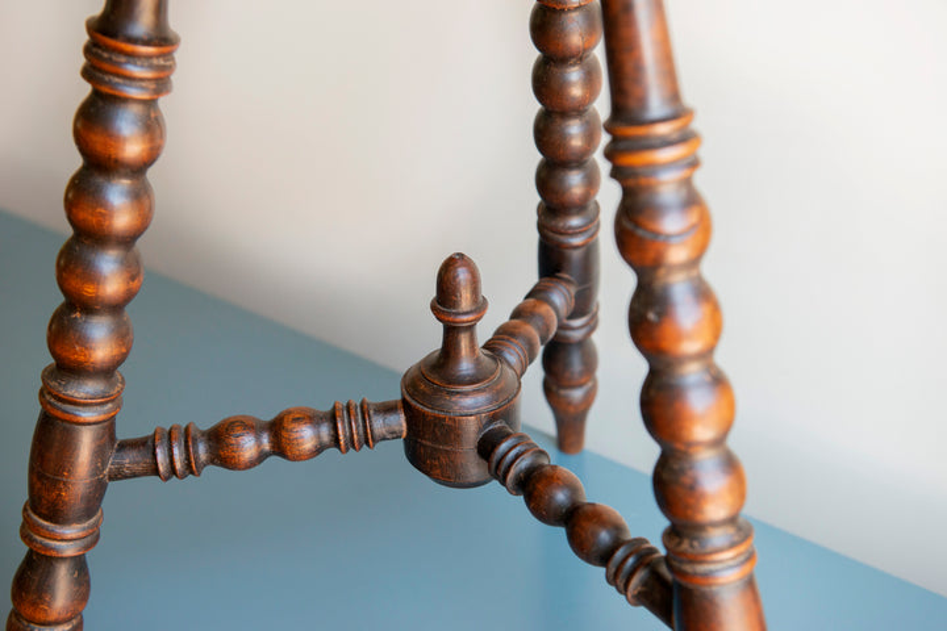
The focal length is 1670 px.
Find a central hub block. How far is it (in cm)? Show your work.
Position in the image: (457, 385)
Edge pixels: (449, 485), (464, 257)
Apparent size = √((464 − 449)² + (485 − 257)²) = 228 px
Actual size ≈ 11.0 cm
Depth = focal length × actual size / apparent size = 1670 × 11.0 / 228 = 80.6 cm
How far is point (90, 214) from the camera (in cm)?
71.2
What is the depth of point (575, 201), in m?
0.884
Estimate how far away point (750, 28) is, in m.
0.878
